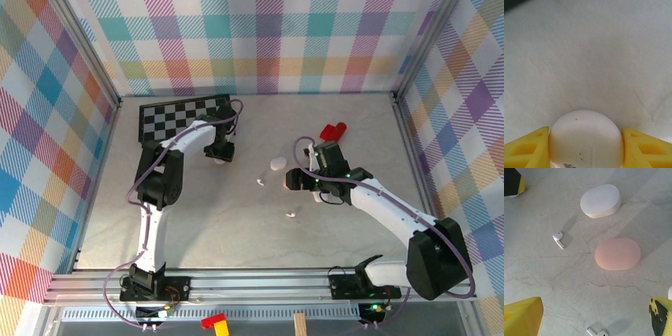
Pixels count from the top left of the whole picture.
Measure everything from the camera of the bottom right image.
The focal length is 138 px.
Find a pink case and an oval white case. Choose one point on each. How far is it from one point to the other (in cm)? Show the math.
Pink case: pixel (617, 253), depth ≈ 17.4 cm
Oval white case: pixel (600, 200), depth ≈ 19.2 cm
Gap in the image plane ≈ 7.7 cm
Depth gap = 19.2 − 17.4 = 1.8 cm
Straight-line distance = √(gap in the image plane² + depth gap²) = √(7.7² + 1.8²) = 7.9 cm
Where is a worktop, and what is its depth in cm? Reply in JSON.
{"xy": [536, 273], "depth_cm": 25.0}
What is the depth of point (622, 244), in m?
0.174
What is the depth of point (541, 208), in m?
0.266
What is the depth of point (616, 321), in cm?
19.0
